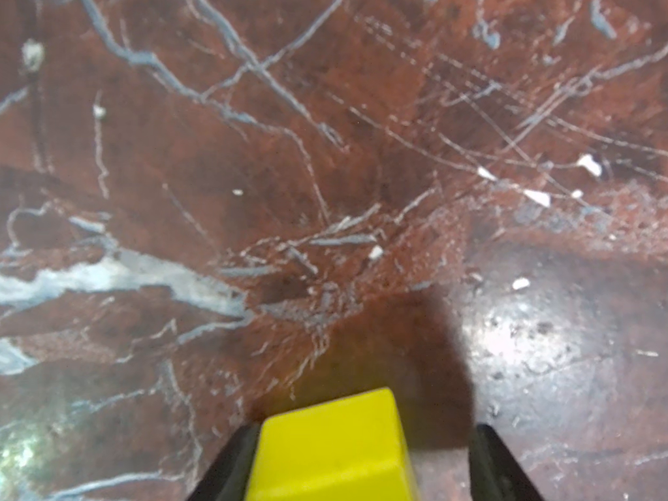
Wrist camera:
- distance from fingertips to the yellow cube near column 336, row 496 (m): 0.019
